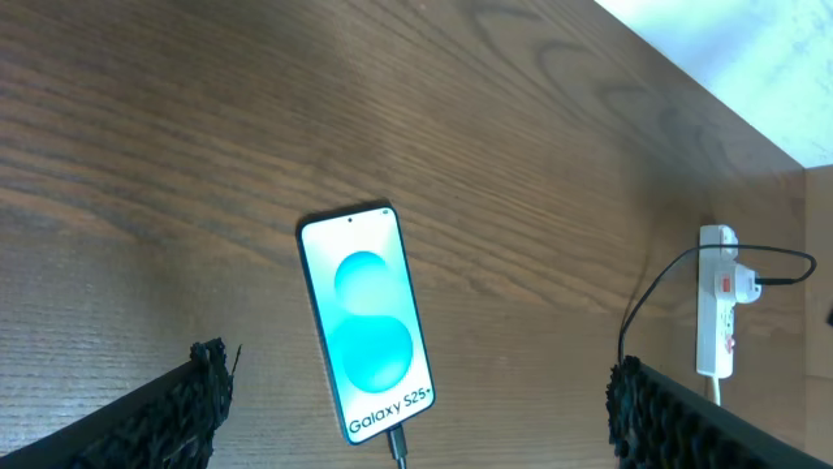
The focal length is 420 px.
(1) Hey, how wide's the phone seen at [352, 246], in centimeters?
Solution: Roughly 7.4 cm.
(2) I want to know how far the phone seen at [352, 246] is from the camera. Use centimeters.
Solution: Roughly 29.3 cm.
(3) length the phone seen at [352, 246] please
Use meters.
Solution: Roughly 0.159 m.
